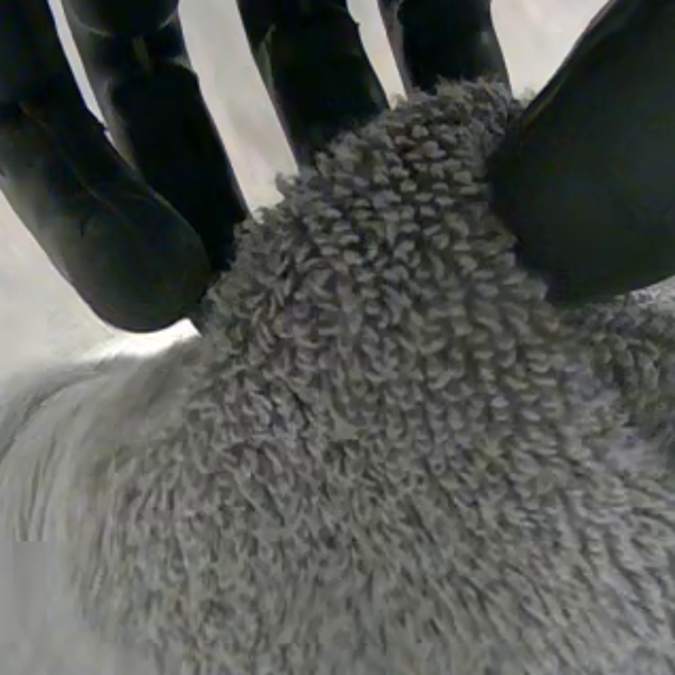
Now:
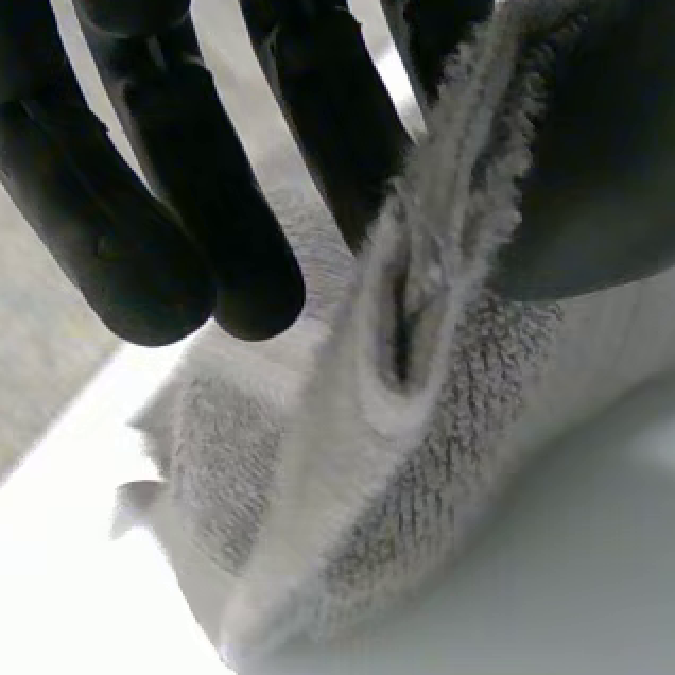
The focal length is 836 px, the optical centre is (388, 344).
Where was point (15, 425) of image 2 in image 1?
out of view
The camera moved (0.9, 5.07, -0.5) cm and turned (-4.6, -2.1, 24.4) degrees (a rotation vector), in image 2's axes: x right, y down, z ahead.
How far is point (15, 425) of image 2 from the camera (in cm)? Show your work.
Same point in image 1: out of view, so can't triangulate
Depth ≈ 58.8 cm
